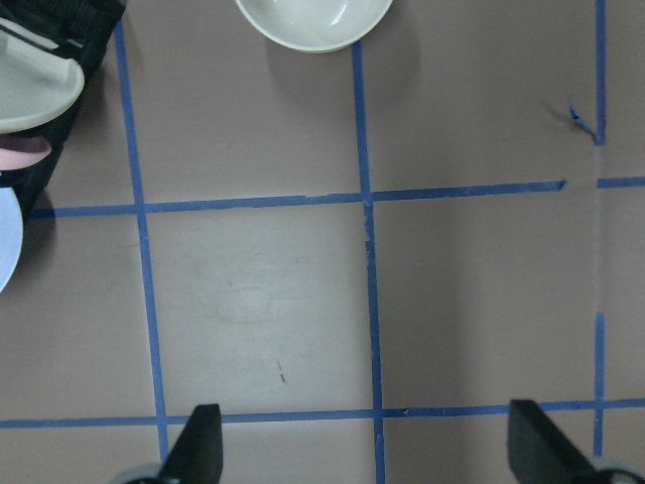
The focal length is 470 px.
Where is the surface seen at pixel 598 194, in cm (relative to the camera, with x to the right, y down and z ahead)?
(28.0, -5.1, 48.0)

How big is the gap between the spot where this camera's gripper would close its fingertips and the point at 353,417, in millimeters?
380

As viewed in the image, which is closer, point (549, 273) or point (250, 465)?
point (549, 273)

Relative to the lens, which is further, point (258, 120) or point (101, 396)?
point (101, 396)

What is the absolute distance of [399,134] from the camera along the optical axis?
0.48 meters

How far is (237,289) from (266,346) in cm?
6.9

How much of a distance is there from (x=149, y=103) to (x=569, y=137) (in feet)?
1.41

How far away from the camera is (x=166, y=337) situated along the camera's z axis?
0.51m

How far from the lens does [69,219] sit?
1.626 feet

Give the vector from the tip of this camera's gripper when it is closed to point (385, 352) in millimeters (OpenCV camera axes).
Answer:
(53, 60, 346)

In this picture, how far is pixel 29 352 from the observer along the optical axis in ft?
1.69

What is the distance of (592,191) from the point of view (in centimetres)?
47.9

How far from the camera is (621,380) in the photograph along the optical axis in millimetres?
503

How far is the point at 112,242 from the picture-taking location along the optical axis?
498 mm

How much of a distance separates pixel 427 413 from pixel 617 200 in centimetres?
30.0

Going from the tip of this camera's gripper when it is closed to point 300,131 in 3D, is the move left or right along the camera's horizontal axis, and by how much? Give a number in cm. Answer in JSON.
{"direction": "left", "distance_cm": 3.7}

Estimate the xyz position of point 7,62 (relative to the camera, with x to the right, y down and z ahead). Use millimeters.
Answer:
(-290, -166, 423)

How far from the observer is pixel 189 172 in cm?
48.7

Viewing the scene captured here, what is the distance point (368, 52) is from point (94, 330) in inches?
16.26

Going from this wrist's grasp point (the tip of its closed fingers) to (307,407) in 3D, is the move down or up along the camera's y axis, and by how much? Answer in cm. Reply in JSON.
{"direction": "down", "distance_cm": 12.3}

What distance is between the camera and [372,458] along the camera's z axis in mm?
521

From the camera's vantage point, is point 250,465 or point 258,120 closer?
point 258,120

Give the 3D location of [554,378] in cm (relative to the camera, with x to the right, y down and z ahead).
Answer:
(24.8, 14.6, 50.5)

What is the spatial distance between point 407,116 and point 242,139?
0.17m

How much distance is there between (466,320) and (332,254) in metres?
0.16
